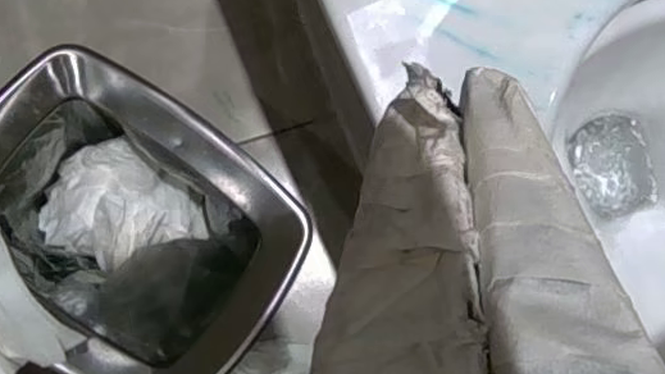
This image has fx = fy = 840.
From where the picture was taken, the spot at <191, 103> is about 85.6 cm away.
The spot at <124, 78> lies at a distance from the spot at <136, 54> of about 32.1 cm.
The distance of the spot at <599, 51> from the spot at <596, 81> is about 5.7 cm.
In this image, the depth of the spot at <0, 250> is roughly 50.4 cm.
